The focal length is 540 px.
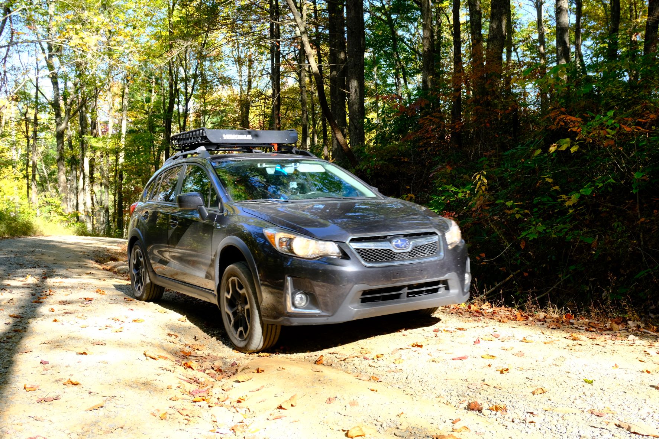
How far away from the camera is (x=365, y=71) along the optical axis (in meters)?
33.2

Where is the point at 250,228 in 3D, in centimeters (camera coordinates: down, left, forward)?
(8, 71, 489)

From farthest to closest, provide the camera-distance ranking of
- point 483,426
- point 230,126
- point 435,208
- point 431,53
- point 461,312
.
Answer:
1. point 230,126
2. point 431,53
3. point 435,208
4. point 461,312
5. point 483,426

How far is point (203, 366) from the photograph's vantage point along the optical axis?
4.88 meters

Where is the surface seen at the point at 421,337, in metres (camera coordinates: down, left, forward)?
(1.15, -0.90, 5.30)

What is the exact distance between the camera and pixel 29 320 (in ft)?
19.2

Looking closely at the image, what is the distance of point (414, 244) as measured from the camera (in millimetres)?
4824

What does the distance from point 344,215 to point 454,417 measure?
2.10 m

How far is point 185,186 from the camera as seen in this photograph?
21.4 ft

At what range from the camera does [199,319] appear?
6.61 metres

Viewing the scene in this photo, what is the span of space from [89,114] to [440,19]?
26200 millimetres

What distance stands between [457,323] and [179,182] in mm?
3704

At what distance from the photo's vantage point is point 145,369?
4453 millimetres

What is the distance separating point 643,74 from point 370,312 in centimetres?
582

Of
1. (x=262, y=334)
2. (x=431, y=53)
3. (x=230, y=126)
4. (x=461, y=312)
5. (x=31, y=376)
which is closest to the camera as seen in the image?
(x=31, y=376)

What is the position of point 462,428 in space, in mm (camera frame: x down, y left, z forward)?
(1277, -810, 3314)

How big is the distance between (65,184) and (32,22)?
14683mm

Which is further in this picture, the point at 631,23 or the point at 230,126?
the point at 230,126

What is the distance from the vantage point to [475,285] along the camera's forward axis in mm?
7422

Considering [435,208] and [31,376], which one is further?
[435,208]

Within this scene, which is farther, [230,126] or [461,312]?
[230,126]

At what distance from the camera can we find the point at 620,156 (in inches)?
272

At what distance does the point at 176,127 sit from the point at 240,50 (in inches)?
661
